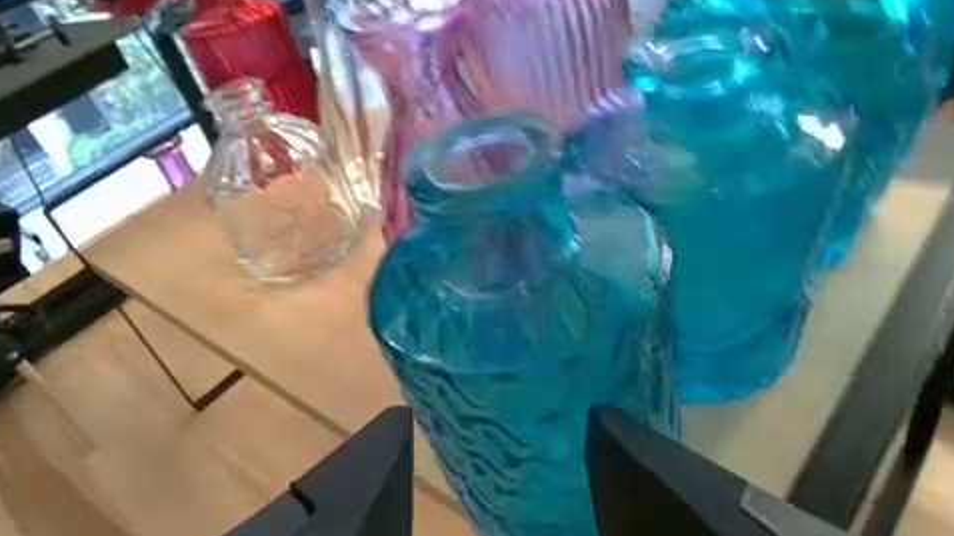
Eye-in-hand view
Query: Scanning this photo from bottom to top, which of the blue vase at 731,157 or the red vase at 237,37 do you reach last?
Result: the red vase
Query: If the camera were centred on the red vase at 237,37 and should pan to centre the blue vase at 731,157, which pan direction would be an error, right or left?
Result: left
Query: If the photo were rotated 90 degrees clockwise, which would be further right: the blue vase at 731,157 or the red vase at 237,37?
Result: the red vase
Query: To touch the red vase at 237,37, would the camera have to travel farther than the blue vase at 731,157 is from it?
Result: yes
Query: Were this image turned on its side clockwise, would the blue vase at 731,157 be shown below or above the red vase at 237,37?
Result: below
